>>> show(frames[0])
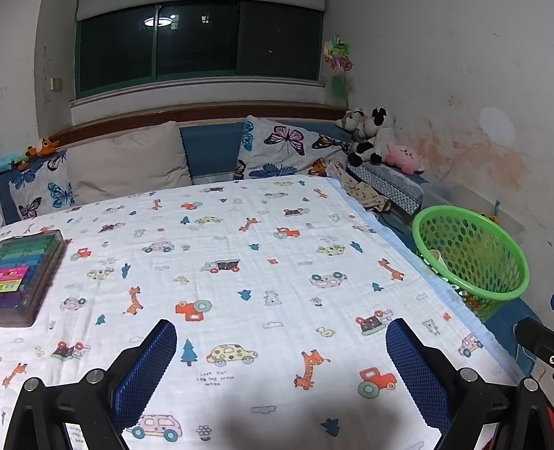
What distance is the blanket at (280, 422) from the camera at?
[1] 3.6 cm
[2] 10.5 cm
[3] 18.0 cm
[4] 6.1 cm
[3]

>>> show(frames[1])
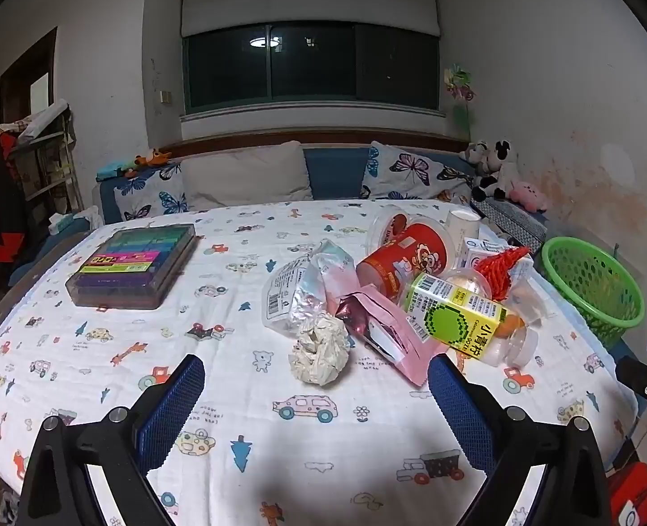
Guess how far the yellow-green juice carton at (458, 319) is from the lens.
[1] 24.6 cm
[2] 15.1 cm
[1]

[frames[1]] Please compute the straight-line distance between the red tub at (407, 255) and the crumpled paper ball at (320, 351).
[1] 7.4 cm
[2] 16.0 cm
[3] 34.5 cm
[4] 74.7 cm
[2]

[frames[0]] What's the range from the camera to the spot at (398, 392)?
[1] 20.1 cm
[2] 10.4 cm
[1]

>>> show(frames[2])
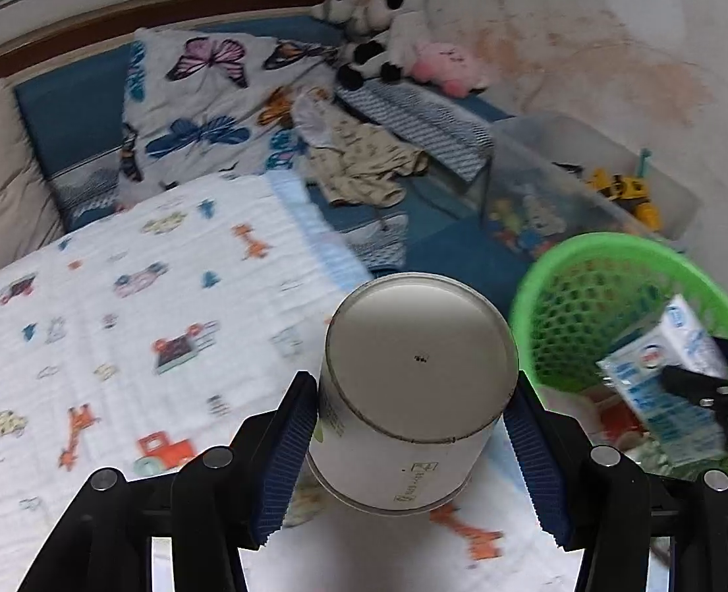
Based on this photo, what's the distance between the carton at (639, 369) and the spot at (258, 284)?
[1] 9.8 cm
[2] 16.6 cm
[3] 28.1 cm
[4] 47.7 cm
[3]

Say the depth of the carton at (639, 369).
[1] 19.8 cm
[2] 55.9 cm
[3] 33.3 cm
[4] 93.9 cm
[1]

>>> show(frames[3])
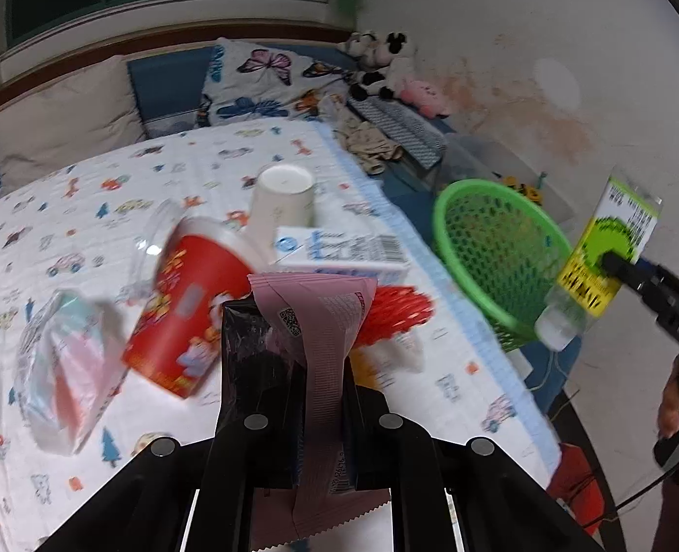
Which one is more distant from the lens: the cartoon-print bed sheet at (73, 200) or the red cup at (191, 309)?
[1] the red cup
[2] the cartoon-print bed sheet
[2]

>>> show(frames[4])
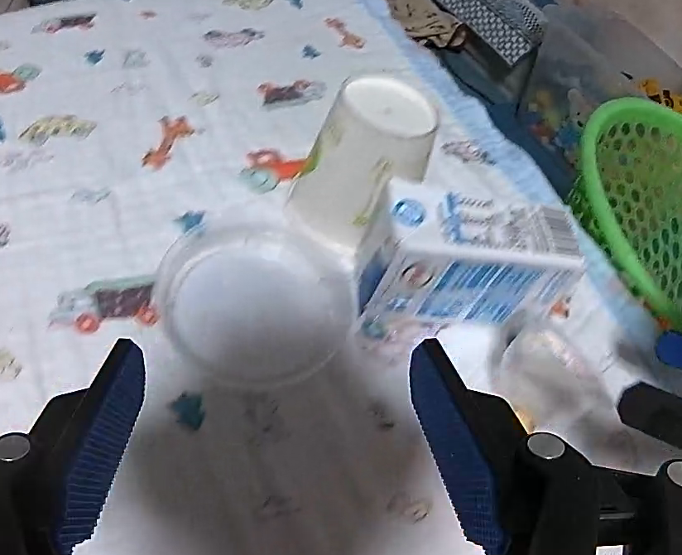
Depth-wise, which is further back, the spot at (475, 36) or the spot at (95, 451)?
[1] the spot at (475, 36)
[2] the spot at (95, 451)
[1]

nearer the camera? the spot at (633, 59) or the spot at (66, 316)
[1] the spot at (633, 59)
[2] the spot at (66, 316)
[2]

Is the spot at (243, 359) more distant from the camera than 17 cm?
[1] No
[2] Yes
[2]

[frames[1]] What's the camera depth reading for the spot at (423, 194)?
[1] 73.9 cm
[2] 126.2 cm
[2]

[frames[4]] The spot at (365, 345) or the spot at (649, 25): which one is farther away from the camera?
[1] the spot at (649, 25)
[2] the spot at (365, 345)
[1]

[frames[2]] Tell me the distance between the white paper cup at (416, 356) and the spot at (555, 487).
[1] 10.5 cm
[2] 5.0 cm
[2]

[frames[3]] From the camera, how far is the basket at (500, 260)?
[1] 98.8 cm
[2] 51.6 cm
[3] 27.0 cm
[2]

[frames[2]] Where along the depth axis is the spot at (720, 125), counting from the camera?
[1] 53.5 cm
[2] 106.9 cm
[1]

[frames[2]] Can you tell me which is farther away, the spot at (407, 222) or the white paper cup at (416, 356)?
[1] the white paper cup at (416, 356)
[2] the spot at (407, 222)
[2]

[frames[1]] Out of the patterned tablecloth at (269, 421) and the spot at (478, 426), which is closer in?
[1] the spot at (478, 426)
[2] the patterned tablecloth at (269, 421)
[1]

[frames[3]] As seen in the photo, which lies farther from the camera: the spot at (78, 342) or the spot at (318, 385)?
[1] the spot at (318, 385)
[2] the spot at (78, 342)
[2]

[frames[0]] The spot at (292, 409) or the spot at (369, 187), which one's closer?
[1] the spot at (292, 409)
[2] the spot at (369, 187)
[1]

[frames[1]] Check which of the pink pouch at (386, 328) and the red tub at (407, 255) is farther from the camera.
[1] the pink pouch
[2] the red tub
[2]

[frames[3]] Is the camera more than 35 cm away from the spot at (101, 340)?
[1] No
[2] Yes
[1]

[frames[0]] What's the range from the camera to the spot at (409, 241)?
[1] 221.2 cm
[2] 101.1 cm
[2]

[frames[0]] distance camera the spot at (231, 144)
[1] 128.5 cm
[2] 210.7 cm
[1]

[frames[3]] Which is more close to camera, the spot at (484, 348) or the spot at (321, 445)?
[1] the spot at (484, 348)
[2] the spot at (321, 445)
[2]

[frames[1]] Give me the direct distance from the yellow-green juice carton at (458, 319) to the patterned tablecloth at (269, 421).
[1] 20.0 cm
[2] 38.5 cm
[1]

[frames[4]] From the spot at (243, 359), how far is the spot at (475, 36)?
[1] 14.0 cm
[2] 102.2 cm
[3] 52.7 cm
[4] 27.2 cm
[2]

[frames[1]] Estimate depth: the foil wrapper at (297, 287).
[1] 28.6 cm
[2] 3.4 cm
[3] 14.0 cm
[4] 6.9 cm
[1]

